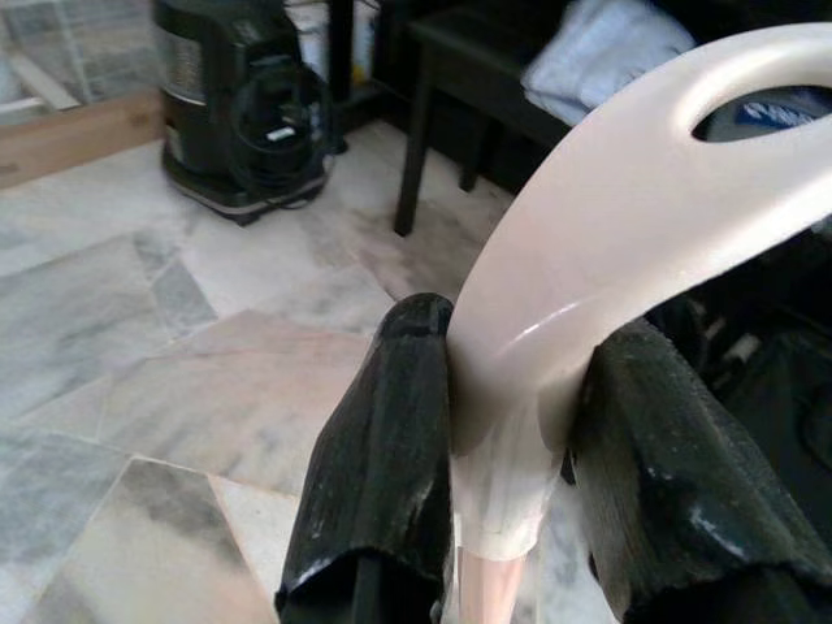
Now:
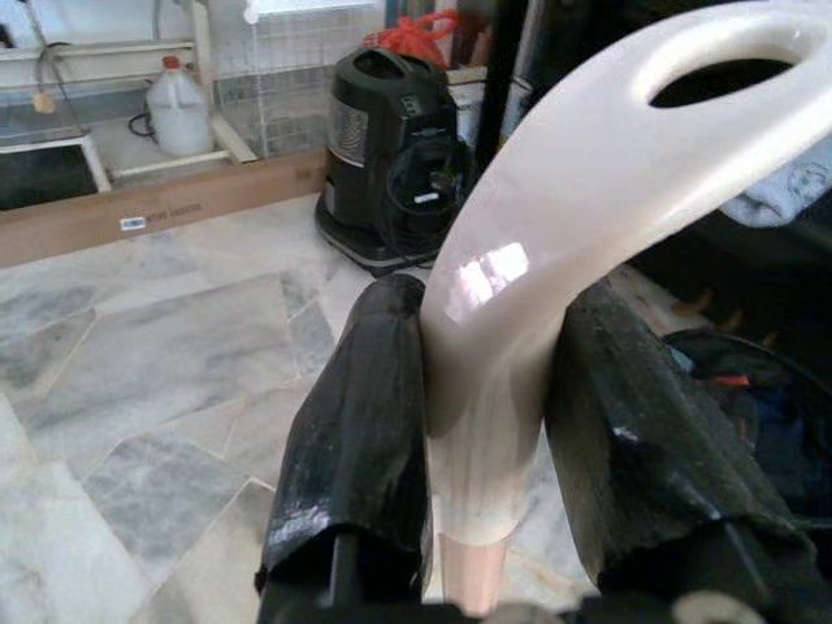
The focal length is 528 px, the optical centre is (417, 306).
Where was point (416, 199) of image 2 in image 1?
[269, 136]
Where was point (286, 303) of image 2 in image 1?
[144, 265]
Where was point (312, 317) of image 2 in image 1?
[177, 277]
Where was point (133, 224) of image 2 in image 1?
out of view
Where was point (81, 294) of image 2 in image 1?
out of view
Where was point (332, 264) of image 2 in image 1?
[190, 217]
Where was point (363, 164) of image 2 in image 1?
[204, 102]
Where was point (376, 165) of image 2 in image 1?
[218, 102]
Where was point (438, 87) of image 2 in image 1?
[274, 9]
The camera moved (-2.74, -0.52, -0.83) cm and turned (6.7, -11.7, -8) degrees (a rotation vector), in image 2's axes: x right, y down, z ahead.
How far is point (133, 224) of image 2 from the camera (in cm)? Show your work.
Same point in image 1: out of view, so can't triangulate
Depth ≈ 120.3 cm
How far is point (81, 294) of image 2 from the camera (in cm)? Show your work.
Same point in image 1: out of view, so can't triangulate
Depth ≈ 107.6 cm
